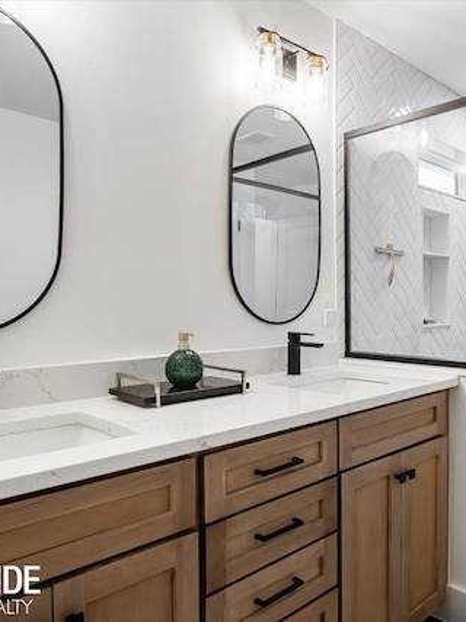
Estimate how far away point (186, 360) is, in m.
1.58
